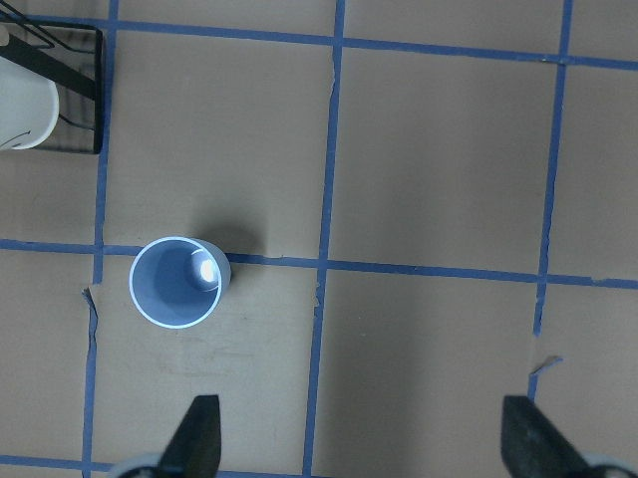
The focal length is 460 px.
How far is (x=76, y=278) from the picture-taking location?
49.4 centimetres

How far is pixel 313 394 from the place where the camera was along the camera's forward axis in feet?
1.649

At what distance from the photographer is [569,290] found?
1.655 feet

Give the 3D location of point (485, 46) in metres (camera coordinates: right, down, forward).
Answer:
(0.174, -0.206, 0.494)

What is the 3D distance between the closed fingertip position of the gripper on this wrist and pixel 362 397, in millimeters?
363

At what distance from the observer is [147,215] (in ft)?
1.620

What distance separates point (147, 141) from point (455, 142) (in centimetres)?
32.9

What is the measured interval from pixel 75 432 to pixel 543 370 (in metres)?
0.516

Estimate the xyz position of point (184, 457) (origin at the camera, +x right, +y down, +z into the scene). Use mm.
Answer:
(-33, 53, 111)

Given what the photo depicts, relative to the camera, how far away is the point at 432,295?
1.645ft

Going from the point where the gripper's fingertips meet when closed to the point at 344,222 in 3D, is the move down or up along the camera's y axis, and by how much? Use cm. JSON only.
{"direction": "up", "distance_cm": 7.5}

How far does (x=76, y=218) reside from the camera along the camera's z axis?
49.2 centimetres

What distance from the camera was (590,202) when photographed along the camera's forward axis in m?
0.502

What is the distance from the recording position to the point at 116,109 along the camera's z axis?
489 millimetres

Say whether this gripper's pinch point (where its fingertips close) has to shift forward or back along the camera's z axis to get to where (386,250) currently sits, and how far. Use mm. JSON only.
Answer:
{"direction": "forward", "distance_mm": 338}

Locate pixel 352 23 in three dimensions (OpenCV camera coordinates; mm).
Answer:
(31, -229, 490)

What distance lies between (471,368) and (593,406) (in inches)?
5.70

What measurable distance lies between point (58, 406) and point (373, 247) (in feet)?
1.254

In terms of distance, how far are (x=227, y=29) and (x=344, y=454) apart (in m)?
0.476

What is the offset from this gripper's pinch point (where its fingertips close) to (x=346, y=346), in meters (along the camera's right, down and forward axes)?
(0.013, 0.059, 0.341)

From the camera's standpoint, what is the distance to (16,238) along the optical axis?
0.491 m

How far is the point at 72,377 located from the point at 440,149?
0.467 metres
